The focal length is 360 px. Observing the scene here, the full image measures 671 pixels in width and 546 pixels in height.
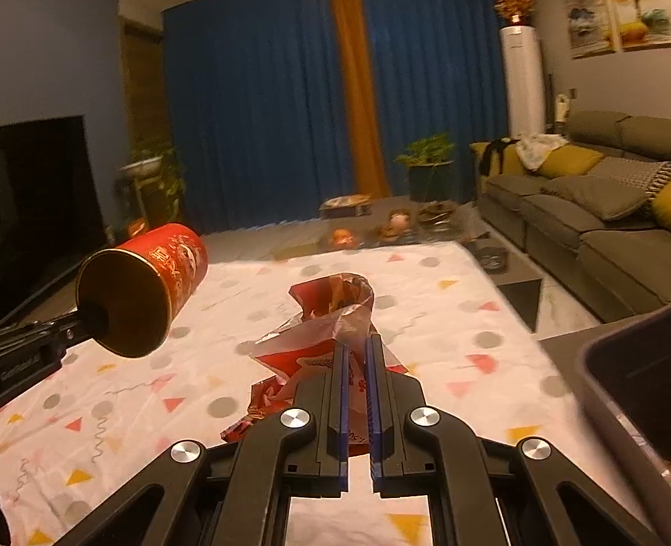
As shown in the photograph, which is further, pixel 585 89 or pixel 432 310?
pixel 585 89

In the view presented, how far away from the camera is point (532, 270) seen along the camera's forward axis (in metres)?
0.997

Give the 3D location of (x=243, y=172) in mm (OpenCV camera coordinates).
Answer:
(-873, -937, 3211)

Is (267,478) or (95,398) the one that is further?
(95,398)

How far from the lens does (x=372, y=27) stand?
267.7 centimetres

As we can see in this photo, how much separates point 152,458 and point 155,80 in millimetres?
3517

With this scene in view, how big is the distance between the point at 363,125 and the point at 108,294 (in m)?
3.146

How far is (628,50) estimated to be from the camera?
4.680 feet

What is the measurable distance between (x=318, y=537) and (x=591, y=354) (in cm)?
26.6

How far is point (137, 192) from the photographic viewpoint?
211.0 cm

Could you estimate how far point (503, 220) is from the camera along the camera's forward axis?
221.6 cm

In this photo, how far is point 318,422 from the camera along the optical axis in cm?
8.4

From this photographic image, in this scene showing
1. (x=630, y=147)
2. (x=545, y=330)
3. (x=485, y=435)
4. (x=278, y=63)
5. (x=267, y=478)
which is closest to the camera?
(x=267, y=478)

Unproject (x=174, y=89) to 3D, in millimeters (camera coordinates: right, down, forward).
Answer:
(-1600, -1764, 2908)

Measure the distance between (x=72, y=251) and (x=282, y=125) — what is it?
7.034 ft

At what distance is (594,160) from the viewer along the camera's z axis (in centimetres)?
175.7

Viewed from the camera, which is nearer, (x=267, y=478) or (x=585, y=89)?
(x=267, y=478)

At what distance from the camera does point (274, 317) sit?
482mm

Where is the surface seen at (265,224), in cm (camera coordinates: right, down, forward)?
(-67.7, -46.2, 339.5)

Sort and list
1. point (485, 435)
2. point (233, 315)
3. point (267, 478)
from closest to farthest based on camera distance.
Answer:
point (267, 478), point (485, 435), point (233, 315)

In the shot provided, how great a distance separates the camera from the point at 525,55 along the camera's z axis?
2.390m

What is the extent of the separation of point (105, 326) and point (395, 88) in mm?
3255

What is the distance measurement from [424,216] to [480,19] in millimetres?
2945
